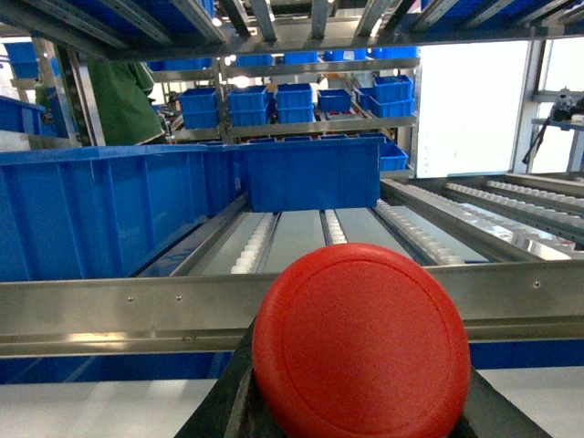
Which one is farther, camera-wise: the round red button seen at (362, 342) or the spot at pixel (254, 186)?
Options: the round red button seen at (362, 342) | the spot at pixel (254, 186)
the spot at pixel (254, 186)
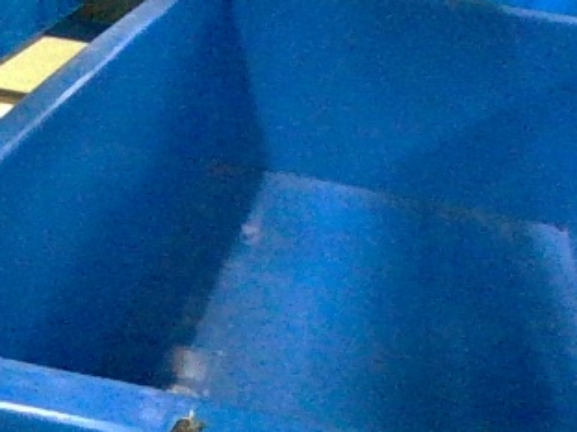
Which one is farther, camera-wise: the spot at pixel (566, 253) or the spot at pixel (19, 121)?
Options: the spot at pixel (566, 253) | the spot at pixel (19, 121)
the spot at pixel (566, 253)
